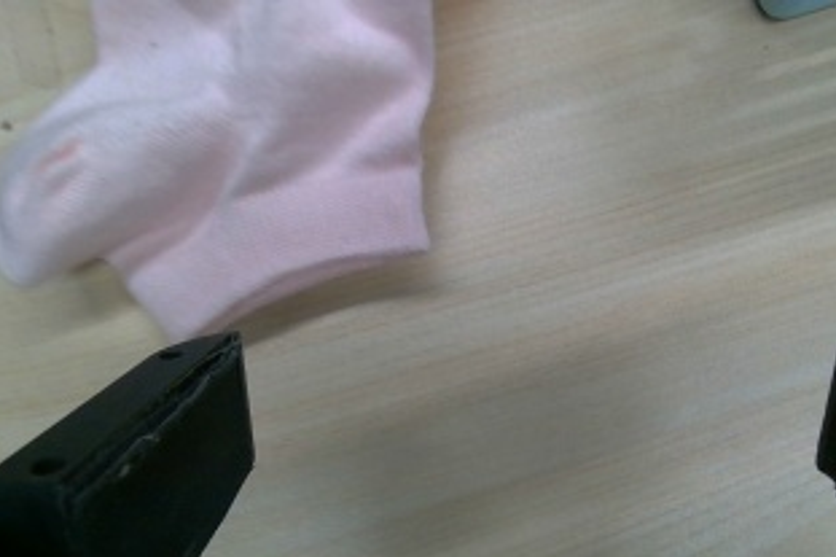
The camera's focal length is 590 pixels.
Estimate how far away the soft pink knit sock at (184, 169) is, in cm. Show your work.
Actual size: about 8.9 cm
Edges: (4, 169), (420, 169)
Size in the image = 420 - 4 = 416 px
Depth = focal length * actual size / size in the image = 590 * 8.9 / 416 = 12.6 cm
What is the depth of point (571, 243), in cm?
13.9
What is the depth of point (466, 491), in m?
0.130
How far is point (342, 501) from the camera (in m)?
0.129
